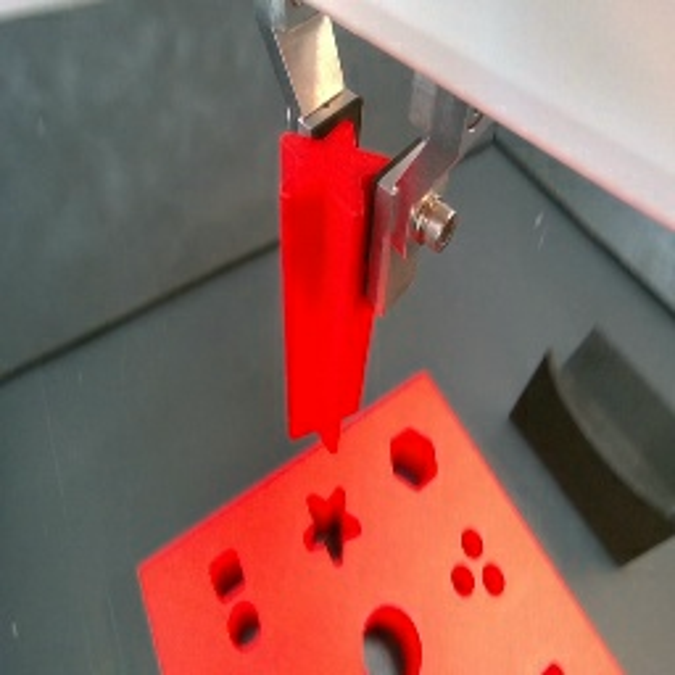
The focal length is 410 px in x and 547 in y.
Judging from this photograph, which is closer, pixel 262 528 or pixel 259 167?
pixel 262 528

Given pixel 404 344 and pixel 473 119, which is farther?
pixel 404 344

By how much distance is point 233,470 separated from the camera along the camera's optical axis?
333mm

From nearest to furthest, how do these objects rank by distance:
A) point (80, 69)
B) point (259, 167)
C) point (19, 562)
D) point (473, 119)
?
point (473, 119), point (19, 562), point (80, 69), point (259, 167)

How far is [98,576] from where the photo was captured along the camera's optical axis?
11.47 inches

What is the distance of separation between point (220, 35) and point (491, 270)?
1.102 ft

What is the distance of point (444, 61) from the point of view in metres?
0.075

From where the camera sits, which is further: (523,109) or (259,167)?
(259,167)

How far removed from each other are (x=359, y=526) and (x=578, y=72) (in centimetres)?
24.3

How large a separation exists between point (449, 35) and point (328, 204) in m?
0.051

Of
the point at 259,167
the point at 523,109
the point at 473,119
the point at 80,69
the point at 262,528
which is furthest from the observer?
the point at 259,167

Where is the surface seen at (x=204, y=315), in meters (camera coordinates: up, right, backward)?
(0.019, -0.123, -0.405)

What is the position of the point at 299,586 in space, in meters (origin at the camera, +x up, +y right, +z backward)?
(-0.113, -0.018, -0.250)

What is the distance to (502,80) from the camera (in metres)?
0.069

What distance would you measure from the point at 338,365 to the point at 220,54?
1.163ft

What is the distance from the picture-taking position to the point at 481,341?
1.344 ft

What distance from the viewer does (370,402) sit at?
370 millimetres

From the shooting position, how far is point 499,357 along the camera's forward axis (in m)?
0.402

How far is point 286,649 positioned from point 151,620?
0.079m

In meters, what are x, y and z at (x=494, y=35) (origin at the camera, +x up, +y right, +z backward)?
(0.038, 0.027, -0.067)

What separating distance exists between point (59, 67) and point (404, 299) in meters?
0.350

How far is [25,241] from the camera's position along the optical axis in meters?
0.351

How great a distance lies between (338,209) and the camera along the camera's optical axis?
115 mm
